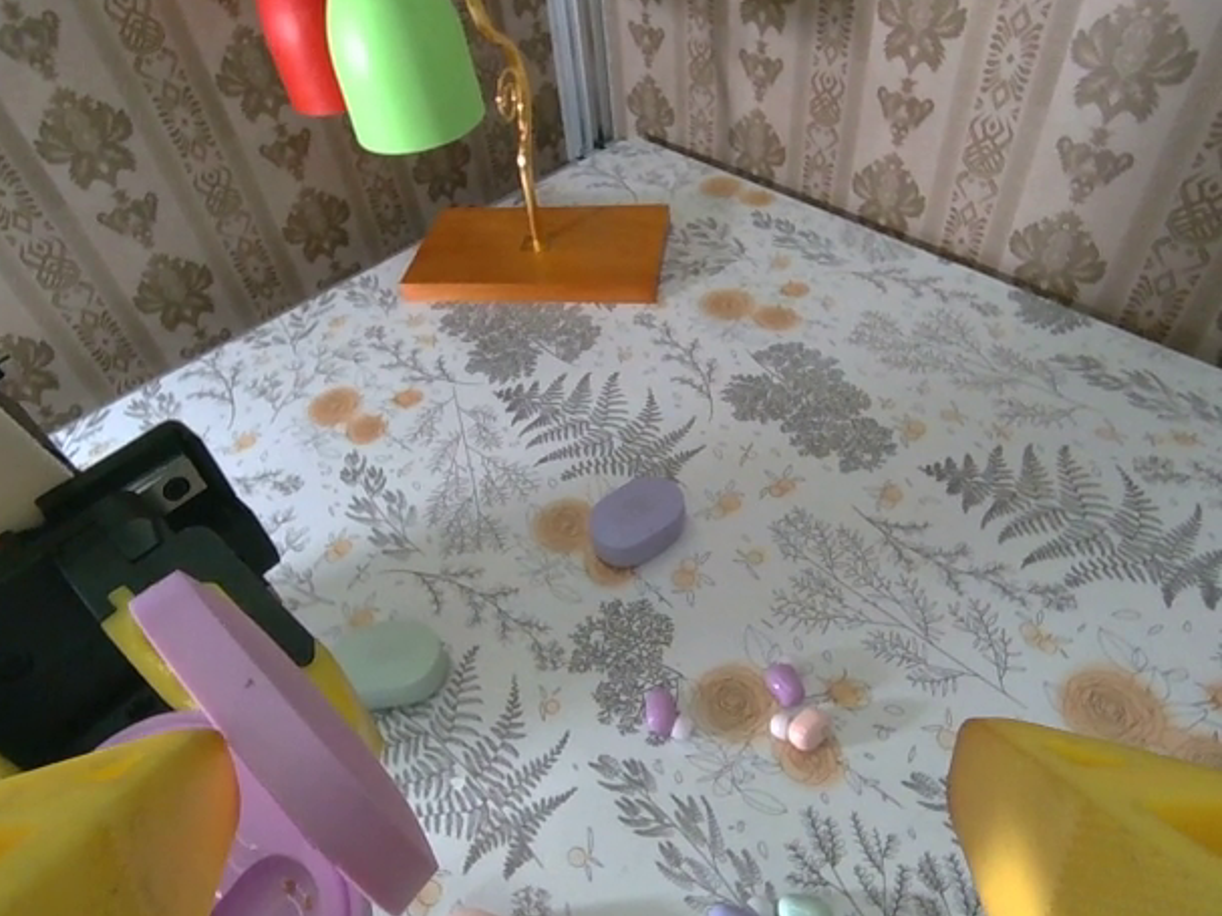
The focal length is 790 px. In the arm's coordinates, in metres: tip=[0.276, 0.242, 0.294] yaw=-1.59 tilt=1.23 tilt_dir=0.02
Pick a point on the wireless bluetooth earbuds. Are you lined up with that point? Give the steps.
Wireless bluetooth earbuds: pixel (808, 729)
Spot straight below the gripper: below the image
Error right in the image ≈ 0.075 m
Error up in the image ≈ 0.127 m
Image right, in the arm's axes = (cos(yaw), sin(yaw)) = (cos(-1.59), sin(-1.59)) = (-0.019, -1.000)
Image up, in the arm's axes = (-sin(yaw), cos(yaw)) = (1.000, -0.019)
Move = error right × image right + error up × image up = 0.075 × (-0.019, -1.000) + 0.127 × (1.000, -0.019) = (0.126, -0.077) m
Target = tip + move = (0.276, 0.242) + (0.126, -0.077) = (0.402, 0.165) m
Distance to move = √(0.126² + (-0.077)²) = 0.148 m
Lined up (within 0.02 m)? 0.148 ≥ 0.02, so no
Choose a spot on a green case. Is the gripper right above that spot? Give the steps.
Green case: pixel (387, 665)
Spot straight below the gripper: below the image
Error right in the image ≈ -0.127 m
Error up in the image ≈ 0.171 m
Image right, in the arm's axes = (cos(yaw), sin(yaw)) = (cos(-1.59), sin(-1.59)) = (-0.019, -1.000)
Image up, in the arm's axes = (-sin(yaw), cos(yaw)) = (1.000, -0.019)
Move = error right × image right + error up × image up = -0.127 × (-0.019, -1.000) + 0.171 × (1.000, -0.019) = (0.173, 0.124) m
Target = tip + move = (0.276, 0.242) + (0.173, 0.124) = (0.449, 0.366) m
Distance to move = √(0.173² + 0.124²) = 0.213 m
Lined up (within 0.02 m)? 0.213 ≥ 0.02, so no
